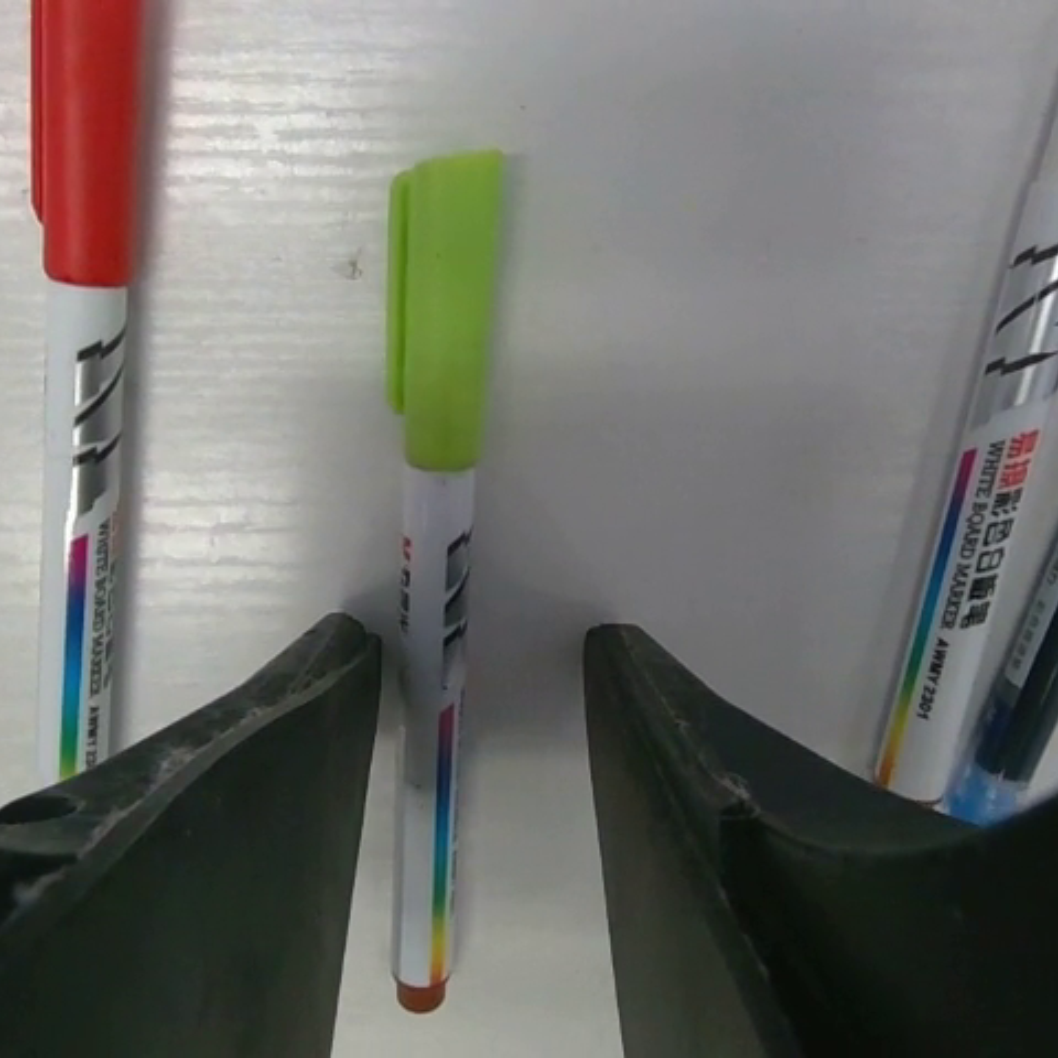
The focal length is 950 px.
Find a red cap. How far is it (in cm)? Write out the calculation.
Position in the image: (84, 49)
Edges: (31, 143), (137, 143)
Span in the image = 137 - 31 = 106 px
Physical span ≈ 1.3 cm
Distance from the camera = focal length × physical span / span in the image = 950 × 1.3 / 106 = 11.7 cm
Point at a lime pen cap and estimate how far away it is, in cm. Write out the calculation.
Position in the image: (446, 192)
Edges: (427, 470), (448, 156)
Span in the image = √((448 - 427)² + (470 - 156)²) = 315 px
Physical span ≈ 4.2 cm
Distance from the camera = focal length × physical span / span in the image = 950 × 4.2 / 315 = 12.7 cm
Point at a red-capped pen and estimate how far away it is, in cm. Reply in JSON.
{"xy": [78, 512], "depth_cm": 13.6}
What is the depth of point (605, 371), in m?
0.136
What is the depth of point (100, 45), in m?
0.113
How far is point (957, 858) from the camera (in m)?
0.039
